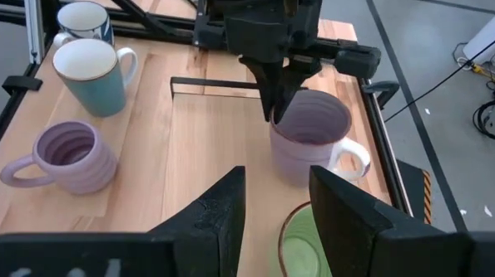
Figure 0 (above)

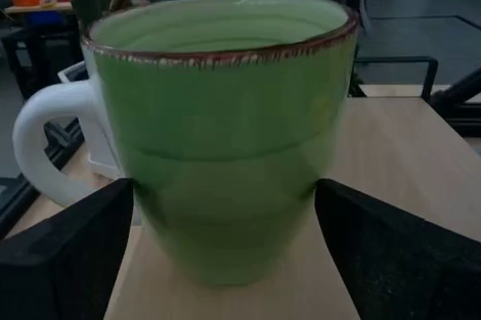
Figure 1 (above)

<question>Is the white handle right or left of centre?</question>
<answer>Left</answer>
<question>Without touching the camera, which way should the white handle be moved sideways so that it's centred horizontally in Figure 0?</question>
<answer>Left</answer>
